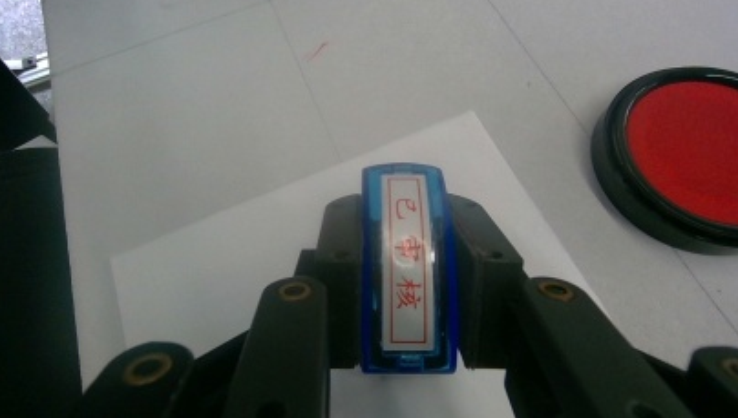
Please report the distance between the lens and the surface at (0, 230). No need to be exact.
Around 16 centimeters

Let me know whether the surface at (267, 62) is farther from the camera than 37 centimeters.
No

Compute the depth of the surface at (735, 289) in camera coordinates. No need to be exact.
Around 13 centimeters

Is it the surface at (174, 311) or the surface at (278, 50) that's closer to the camera?
The surface at (174, 311)

Could you work out the distance between the surface at (278, 50) and the surface at (0, 230)? No need to be exact.
Around 14 centimeters

Estimate the camera's range to the surface at (238, 28). No need to be exact.
Around 18 centimeters

Camera-to-surface at (44, 258) range? No need to be exact.
Around 15 centimeters

